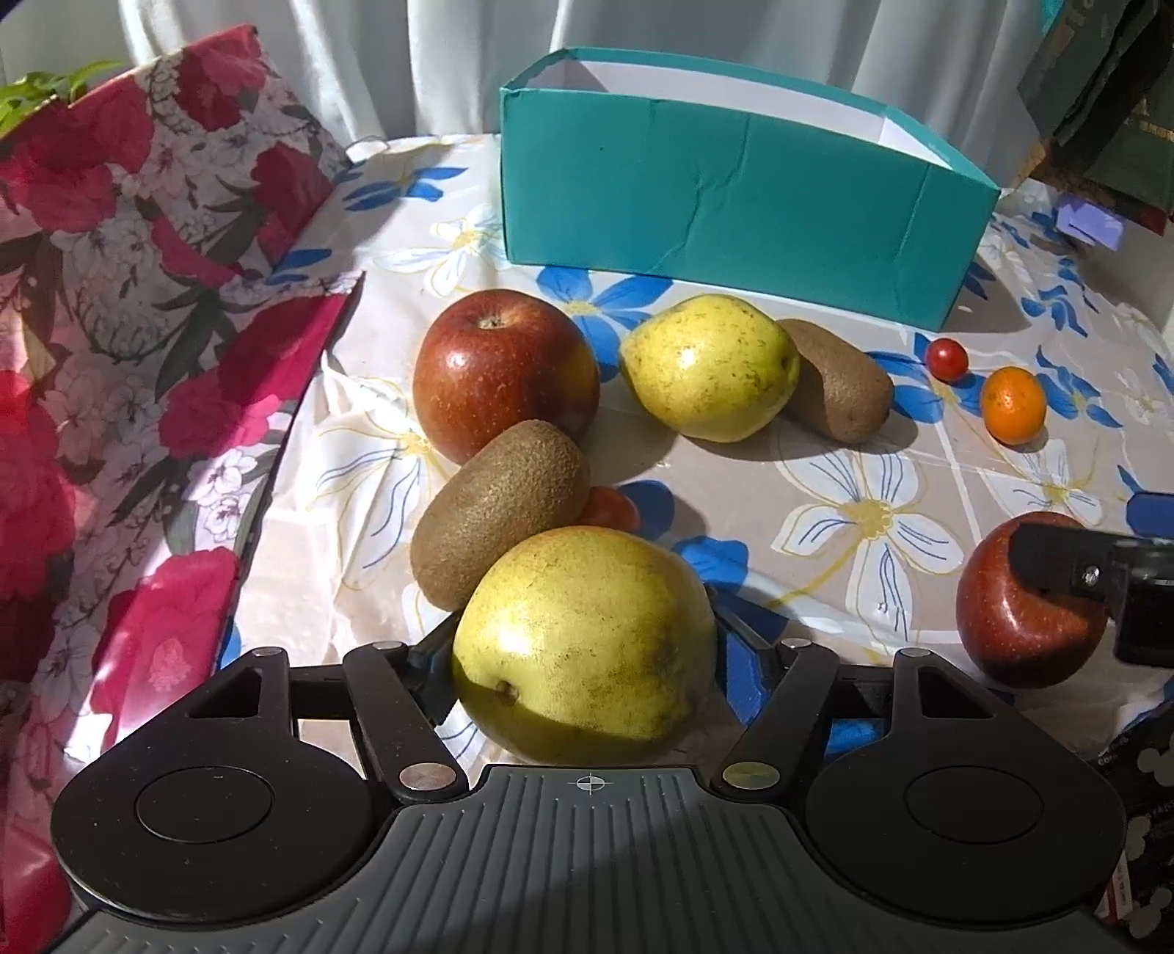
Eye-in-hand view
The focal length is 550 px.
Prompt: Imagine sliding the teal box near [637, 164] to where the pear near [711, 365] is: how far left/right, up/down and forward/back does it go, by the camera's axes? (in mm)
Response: 17 millimeters right, 125 millimeters down, 63 millimeters back.

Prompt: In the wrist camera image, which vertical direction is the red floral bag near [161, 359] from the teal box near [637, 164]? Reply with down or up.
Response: Down.

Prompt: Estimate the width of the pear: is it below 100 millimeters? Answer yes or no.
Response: Yes.

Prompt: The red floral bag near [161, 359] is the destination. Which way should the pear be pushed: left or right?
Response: Left.

